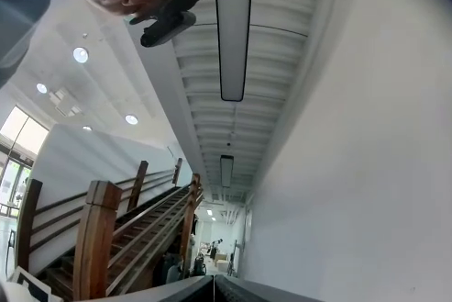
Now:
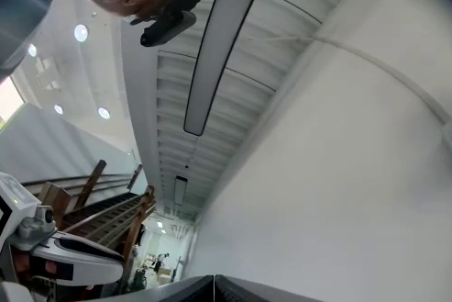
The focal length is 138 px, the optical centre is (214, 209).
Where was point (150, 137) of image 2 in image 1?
[186, 121]
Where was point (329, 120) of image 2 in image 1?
out of view
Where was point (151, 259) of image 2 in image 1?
[206, 247]
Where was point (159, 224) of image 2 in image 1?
[209, 212]
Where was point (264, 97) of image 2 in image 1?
[297, 45]
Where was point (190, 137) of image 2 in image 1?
[227, 109]
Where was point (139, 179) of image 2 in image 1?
[182, 172]
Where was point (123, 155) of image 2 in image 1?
[162, 152]
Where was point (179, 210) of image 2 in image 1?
[227, 194]
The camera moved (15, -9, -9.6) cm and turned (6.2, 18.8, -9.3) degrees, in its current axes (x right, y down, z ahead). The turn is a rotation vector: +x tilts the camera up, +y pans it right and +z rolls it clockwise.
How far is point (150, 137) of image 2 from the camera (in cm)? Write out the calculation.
Match in image 1: (186, 121)
Lens distortion: too large to triangulate
Depth by eye: about 160.6 cm
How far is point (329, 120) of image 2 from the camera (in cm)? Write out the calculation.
Match in image 1: out of view, so can't triangulate
Depth by eye: about 38.9 cm
